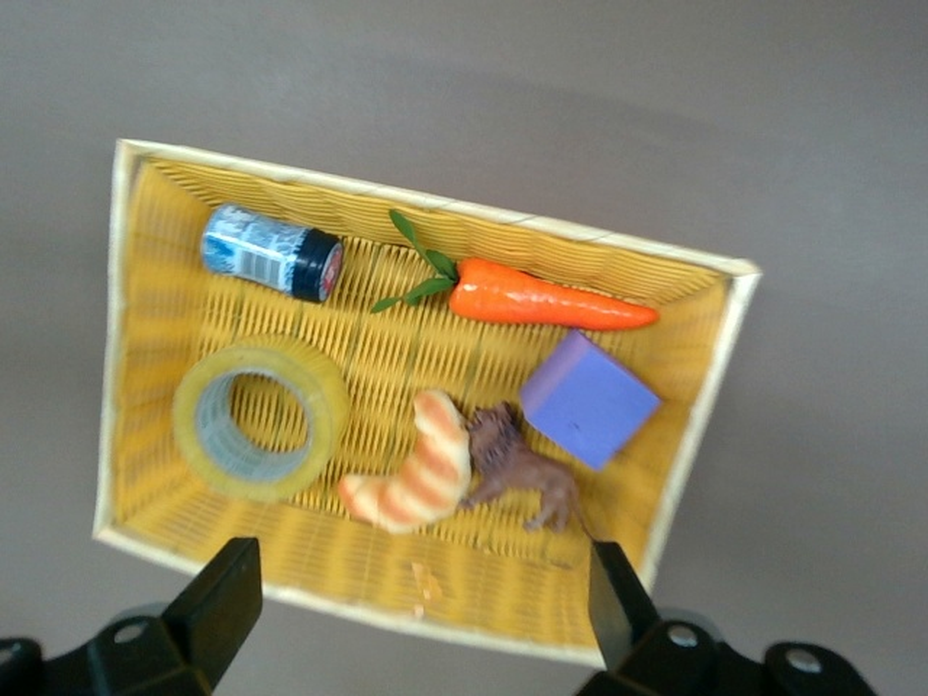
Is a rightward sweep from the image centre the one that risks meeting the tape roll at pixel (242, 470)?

no

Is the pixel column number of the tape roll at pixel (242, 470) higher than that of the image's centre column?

no

